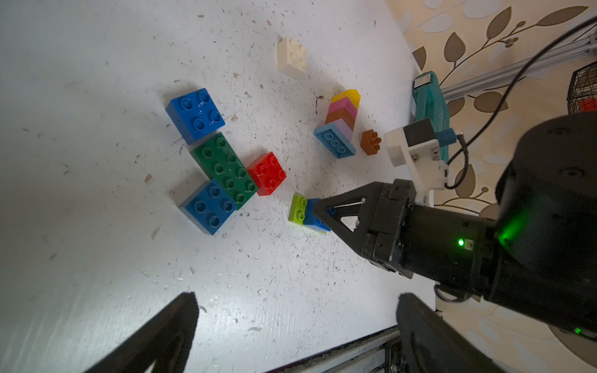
To stack the long green brick at pixel (224, 169) on top of the loose brown brick at pixel (371, 142), which way across the picture must the long green brick at pixel (224, 169) be moved, right or left?
1: right 2: left

1

A sideways reach starts at the red brick at pixel (266, 172) and ends at the loose brown brick at pixel (371, 142). Which image direction is that, left or right?
1: right 2: left

1

